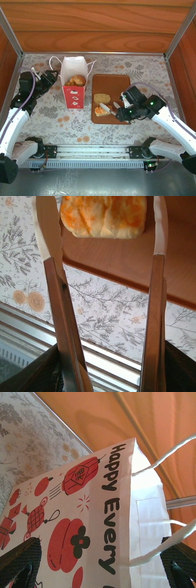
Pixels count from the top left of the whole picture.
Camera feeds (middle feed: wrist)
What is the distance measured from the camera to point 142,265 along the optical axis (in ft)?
0.743

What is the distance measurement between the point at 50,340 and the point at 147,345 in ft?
0.900

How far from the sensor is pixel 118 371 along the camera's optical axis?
0.905 ft

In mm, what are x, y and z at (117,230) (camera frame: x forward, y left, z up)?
(192, -24, 77)

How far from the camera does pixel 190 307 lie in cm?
20.9

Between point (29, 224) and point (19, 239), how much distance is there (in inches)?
1.39

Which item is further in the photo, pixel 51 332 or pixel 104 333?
pixel 51 332

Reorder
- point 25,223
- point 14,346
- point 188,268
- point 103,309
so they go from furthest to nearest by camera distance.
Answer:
point 14,346
point 25,223
point 103,309
point 188,268

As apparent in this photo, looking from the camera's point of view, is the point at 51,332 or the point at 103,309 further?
the point at 51,332

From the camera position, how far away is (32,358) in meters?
0.340

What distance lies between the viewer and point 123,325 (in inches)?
10.16

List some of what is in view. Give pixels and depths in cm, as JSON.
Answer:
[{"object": "tray", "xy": [189, 257], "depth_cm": 20.3}, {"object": "loaf", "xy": [103, 214], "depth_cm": 19.0}]

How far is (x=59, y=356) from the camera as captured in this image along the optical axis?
0.268 feet

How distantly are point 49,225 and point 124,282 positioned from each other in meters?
0.149

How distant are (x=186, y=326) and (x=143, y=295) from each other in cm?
7.7

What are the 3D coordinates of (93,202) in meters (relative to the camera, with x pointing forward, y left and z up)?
(0.191, 0.005, 0.109)

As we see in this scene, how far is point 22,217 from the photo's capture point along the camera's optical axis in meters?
0.288

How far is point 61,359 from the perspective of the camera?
81 millimetres
